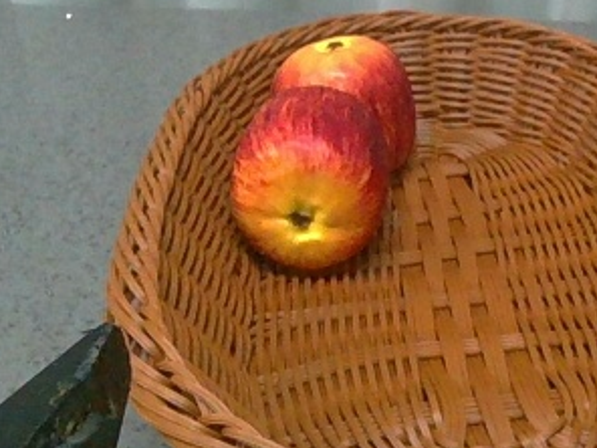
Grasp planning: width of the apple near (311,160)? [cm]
6.3cm
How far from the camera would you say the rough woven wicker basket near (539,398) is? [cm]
27.9cm
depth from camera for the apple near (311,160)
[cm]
31.0cm
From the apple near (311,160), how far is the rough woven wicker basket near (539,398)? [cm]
12.0cm
